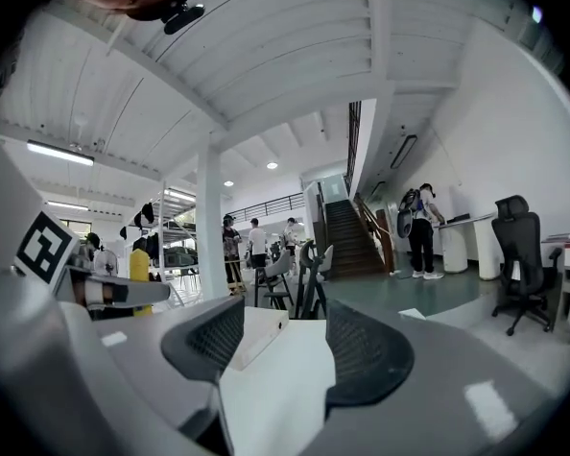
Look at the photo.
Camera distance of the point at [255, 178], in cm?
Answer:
Its depth is about 714.4 centimetres.
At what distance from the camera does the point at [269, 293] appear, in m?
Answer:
It's 1.309 metres away.
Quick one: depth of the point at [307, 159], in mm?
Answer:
Depth: 6591 millimetres.
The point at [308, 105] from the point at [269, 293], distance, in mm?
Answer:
I get 2040 millimetres.
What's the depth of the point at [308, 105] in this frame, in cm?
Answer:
That's 131.1 centimetres.
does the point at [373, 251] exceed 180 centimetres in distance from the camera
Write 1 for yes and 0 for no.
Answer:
1
